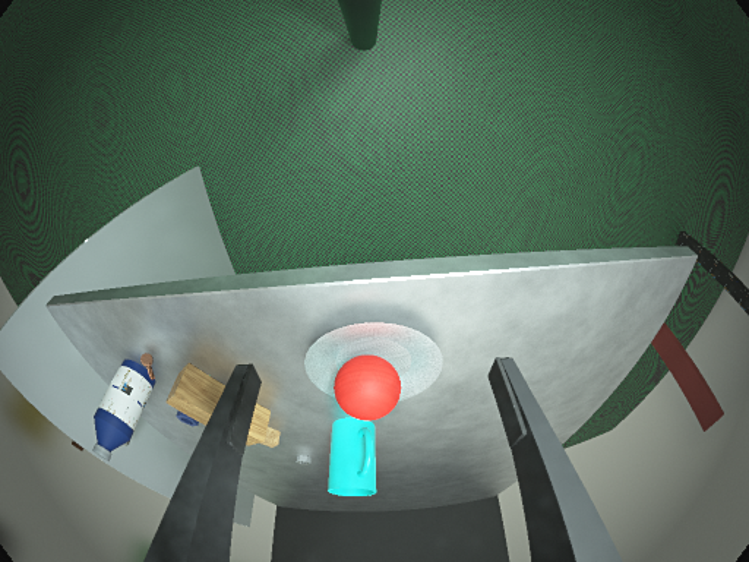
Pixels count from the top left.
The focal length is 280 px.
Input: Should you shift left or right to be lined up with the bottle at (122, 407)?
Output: Left.
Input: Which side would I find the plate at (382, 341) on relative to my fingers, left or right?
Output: Right.
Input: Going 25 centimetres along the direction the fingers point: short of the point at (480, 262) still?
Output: Nope.
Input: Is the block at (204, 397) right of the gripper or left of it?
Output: Left.
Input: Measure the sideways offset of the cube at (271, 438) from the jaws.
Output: 17.0 centimetres left.
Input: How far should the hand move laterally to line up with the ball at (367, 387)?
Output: 0.4 centimetres left.
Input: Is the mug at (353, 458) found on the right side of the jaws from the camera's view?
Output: Nope.
